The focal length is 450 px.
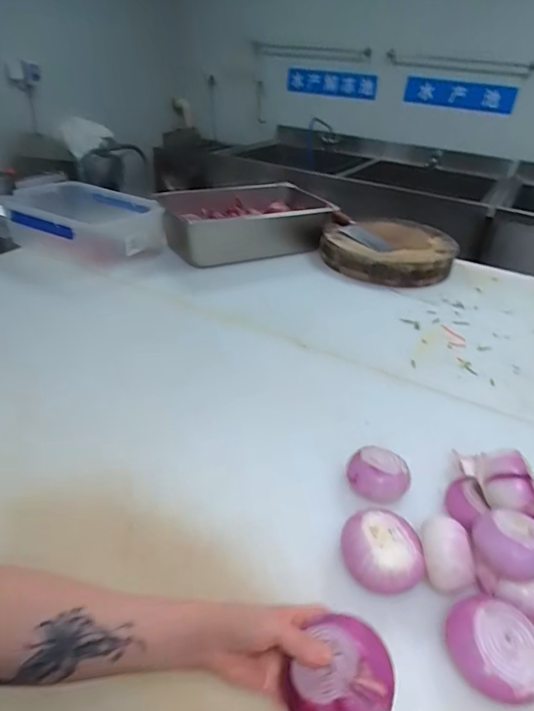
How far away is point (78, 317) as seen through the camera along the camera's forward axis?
1.11m

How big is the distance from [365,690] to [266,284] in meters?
0.95

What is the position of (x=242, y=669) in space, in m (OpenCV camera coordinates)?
(-0.021, 0.272, 0.387)

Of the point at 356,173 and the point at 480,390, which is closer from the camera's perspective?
the point at 480,390

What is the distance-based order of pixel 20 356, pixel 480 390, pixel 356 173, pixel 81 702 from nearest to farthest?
pixel 81 702 → pixel 480 390 → pixel 20 356 → pixel 356 173

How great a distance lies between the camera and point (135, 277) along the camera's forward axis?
3.882 feet

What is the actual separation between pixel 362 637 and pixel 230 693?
167 millimetres

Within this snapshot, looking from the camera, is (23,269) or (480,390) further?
(23,269)

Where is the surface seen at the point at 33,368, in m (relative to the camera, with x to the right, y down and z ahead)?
(-0.565, 0.032, 1.081)

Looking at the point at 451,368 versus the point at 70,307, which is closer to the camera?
the point at 451,368

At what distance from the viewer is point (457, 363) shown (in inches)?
37.99

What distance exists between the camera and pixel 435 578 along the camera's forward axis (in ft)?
1.69

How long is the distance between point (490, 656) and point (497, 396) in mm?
539

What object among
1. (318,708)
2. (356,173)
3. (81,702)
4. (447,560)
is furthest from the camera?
(356,173)

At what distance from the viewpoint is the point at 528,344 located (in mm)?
1026

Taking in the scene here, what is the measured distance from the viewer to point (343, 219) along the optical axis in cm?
142.5

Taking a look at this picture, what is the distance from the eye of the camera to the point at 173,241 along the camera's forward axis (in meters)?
1.34

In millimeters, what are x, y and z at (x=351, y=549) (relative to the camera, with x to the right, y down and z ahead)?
(102, 234, 541)

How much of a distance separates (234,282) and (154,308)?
22.2 cm

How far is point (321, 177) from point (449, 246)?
98.6 centimetres

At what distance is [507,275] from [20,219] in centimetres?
140.0

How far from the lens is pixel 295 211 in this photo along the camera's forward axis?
4.285ft

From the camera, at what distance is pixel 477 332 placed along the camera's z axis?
1.07m
